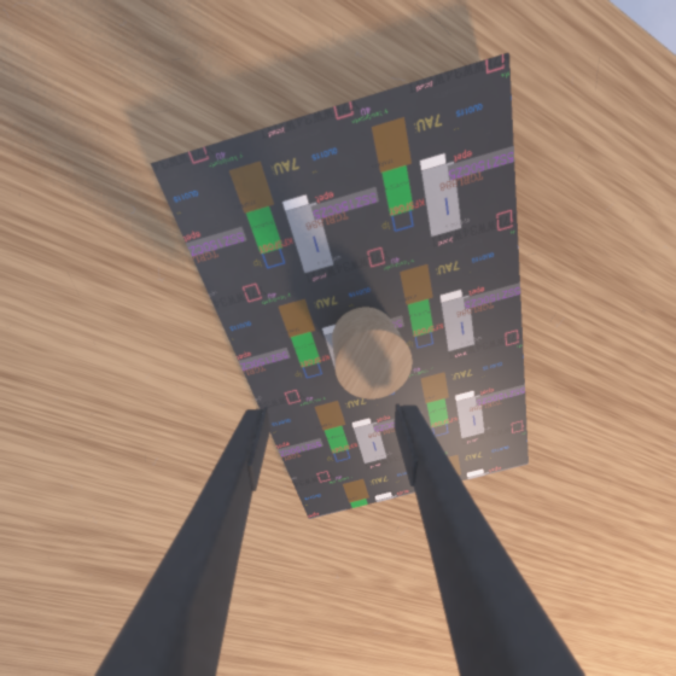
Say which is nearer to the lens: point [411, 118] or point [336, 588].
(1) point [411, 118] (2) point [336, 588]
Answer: 1
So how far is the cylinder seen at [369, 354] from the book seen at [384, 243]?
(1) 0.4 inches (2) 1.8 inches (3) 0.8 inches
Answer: 2
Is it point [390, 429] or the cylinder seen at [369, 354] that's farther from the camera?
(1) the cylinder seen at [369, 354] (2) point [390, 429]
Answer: 2
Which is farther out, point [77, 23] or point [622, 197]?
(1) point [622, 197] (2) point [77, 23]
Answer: 1
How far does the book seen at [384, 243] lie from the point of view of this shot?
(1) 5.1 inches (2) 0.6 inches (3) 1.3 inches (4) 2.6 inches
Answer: 1
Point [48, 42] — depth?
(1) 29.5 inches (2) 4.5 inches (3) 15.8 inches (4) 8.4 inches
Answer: 2
